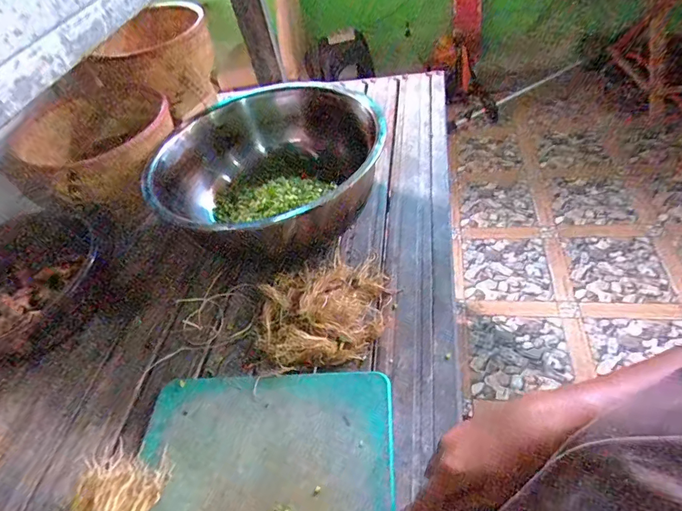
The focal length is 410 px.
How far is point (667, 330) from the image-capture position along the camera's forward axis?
5.000 feet

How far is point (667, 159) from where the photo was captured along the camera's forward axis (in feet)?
7.568

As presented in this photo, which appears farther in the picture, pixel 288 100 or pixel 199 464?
pixel 288 100

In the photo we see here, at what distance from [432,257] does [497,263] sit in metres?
1.290

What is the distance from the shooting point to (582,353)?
1.490 metres

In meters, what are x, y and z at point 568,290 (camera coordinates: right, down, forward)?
(0.927, 0.145, 1.690)

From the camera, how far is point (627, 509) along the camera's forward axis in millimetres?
215

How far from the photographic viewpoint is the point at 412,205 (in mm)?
716

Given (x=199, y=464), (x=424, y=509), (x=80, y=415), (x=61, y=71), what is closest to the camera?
(x=61, y=71)

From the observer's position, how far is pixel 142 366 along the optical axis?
23.17 inches

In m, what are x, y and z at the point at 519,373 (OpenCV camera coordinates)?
(0.628, 0.414, 1.458)

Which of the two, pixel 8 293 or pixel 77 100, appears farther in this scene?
pixel 77 100

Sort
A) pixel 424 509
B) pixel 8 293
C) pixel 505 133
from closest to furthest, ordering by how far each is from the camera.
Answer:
pixel 424 509 → pixel 8 293 → pixel 505 133

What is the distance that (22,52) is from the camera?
0.233m

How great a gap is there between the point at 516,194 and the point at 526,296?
69.6 cm

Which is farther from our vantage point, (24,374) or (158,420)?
(24,374)

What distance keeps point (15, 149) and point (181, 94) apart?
0.323m

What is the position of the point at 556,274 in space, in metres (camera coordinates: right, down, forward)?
(0.914, 0.079, 1.760)

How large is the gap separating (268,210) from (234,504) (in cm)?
40.8

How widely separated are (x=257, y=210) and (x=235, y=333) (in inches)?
7.99

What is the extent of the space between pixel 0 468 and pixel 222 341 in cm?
30.7

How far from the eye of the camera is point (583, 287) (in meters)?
1.685

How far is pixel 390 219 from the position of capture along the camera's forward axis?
70.3 cm
